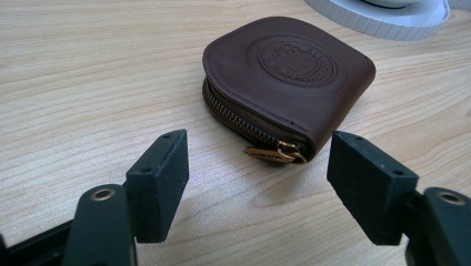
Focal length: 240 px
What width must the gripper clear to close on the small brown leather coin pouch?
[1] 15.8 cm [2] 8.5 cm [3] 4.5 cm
2
